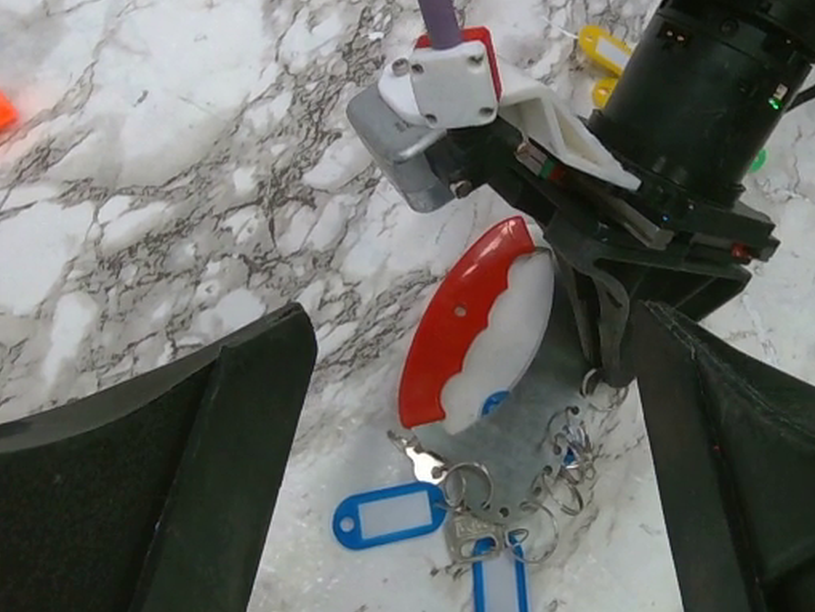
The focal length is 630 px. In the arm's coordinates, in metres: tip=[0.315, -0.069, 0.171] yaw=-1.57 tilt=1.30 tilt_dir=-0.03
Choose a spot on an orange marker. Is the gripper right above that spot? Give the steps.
Orange marker: pixel (0, 114)
Where the gripper would land: (447, 415)
Gap right in the picture ~ -0.220 m
Gap up in the picture ~ 0.134 m
Picture right, in the arm's axes = (cos(yaw), sin(yaw)) = (cos(-1.57), sin(-1.57)) = (0.001, -1.000)
Picture up, in the arm's axes = (-sin(yaw), cos(yaw)) = (1.000, 0.001)
Move = gap right * picture right + gap up * picture up = -0.220 * (0.001, -1.000) + 0.134 * (1.000, 0.001) = (0.134, 0.220) m
New position = tip + move = (0.315, -0.069) + (0.134, 0.220) = (0.449, 0.151) m
Distance to move = sqrt(0.134**2 + 0.220**2) = 0.258 m
Lined up (within 0.02 m)? 0.258 >= 0.02, so no
